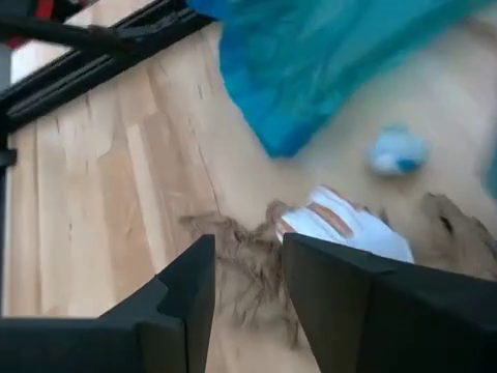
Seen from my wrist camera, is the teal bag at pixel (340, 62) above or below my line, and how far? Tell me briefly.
Roughly 5.6 cm up.
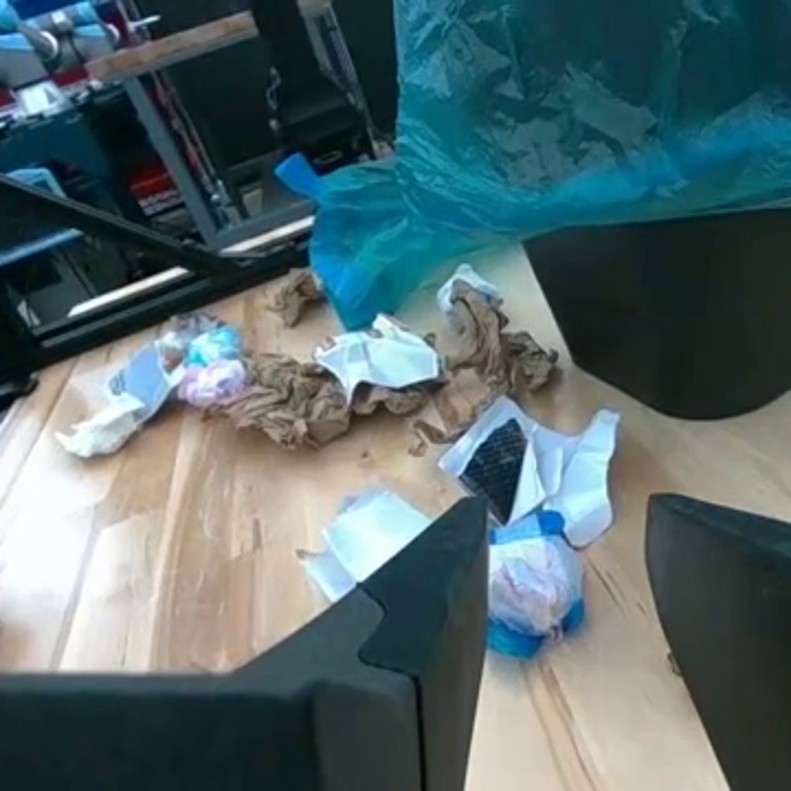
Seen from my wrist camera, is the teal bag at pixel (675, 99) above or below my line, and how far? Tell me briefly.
Roughly 6.7 cm up.
